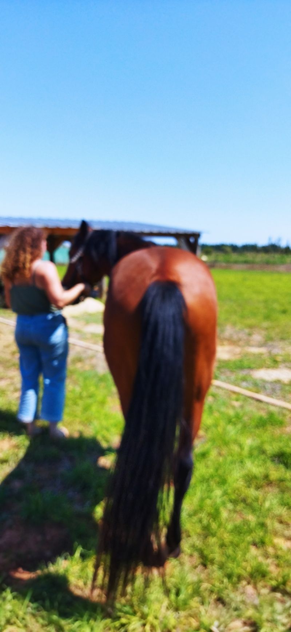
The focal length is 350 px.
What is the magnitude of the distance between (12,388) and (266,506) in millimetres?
3339

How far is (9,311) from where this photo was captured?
34.7 feet

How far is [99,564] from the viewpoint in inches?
63.6

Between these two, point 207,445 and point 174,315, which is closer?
point 174,315

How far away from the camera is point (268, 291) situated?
1773cm

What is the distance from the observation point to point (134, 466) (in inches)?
61.8

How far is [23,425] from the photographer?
355 cm

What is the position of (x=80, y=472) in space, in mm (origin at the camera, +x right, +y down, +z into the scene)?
(-504, 1208, 2742)

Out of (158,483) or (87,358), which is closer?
(158,483)

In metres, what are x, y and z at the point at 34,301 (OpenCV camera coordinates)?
(-0.87, -0.11, 2.79)

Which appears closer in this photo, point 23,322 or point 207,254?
point 23,322

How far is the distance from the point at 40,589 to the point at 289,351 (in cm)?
602

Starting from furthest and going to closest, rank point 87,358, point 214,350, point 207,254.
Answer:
point 207,254
point 87,358
point 214,350

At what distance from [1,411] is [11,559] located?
2.01 metres

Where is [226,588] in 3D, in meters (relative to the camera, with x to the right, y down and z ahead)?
(0.42, 1.40, 1.83)

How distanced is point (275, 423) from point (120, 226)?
10.1 meters

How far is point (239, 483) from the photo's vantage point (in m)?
2.65

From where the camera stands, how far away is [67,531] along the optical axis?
7.30 feet

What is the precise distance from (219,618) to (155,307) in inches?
59.5

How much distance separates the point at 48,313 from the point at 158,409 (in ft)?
5.30

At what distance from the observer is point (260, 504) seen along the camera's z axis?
7.97 ft

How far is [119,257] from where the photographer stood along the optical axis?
2.66m

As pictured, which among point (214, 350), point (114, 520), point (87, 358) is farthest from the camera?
point (87, 358)
